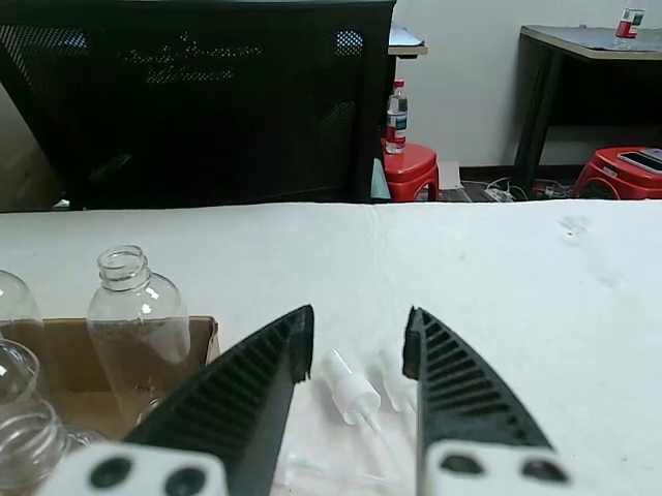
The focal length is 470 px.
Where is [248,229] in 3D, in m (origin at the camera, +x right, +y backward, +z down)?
(-0.071, -0.433, -0.012)

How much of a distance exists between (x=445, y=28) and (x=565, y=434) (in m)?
1.50

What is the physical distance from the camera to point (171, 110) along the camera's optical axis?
1.777ft

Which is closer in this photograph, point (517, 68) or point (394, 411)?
point (394, 411)

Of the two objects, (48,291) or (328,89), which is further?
(328,89)

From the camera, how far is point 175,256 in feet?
1.31

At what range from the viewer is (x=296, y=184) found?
0.60m

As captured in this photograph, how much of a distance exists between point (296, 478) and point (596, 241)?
0.33 meters

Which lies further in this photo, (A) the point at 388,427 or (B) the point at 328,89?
(B) the point at 328,89

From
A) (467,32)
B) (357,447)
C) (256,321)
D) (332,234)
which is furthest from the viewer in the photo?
(467,32)

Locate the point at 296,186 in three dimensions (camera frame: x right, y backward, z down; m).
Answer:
(-0.038, -0.605, -0.073)

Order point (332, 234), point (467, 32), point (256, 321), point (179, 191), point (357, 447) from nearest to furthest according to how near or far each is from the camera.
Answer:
point (357, 447)
point (256, 321)
point (332, 234)
point (179, 191)
point (467, 32)

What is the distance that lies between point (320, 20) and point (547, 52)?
4.161 ft

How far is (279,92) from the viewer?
0.53m

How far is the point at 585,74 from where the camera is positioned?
1.48 metres

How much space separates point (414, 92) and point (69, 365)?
1.53 metres

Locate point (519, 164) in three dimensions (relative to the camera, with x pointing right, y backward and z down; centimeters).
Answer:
(68.3, -166.1, -27.6)

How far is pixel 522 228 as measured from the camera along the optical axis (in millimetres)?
428

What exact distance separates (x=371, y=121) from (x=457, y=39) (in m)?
1.16

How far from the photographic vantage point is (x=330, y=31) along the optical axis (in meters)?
0.49

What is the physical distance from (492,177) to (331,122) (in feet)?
4.47

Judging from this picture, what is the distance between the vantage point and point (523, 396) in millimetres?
271

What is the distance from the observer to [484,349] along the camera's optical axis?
0.992ft
